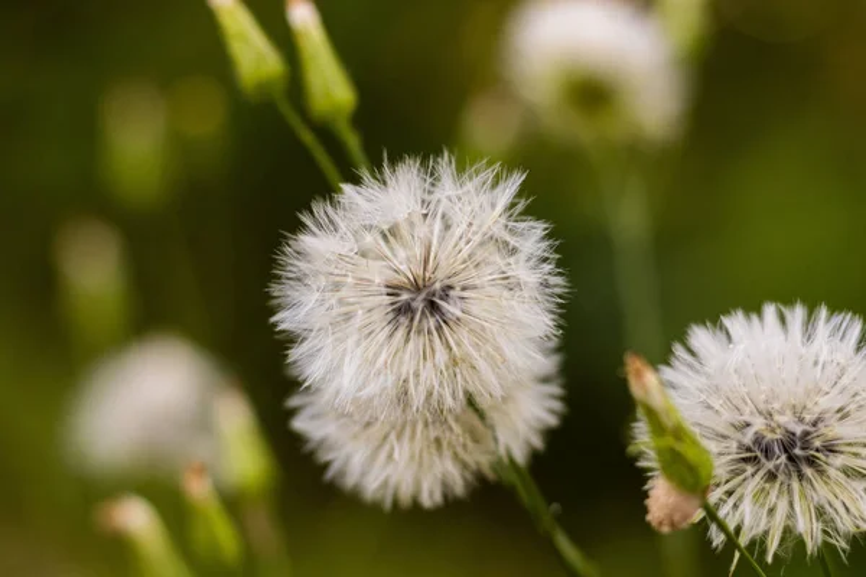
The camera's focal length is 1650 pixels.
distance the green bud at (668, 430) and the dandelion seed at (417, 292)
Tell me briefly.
Around 1.0in, point to point.
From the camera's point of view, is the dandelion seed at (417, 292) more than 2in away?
Yep
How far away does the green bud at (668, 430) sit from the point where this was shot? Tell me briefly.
That's 4.8in.
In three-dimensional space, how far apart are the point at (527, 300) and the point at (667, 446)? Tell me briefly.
My estimate is 0.7in.
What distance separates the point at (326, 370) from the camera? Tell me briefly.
Approximately 5.2in.
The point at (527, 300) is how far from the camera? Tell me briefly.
I'd say 5.3in.
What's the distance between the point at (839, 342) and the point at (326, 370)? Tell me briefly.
About 1.6in, straight-line.
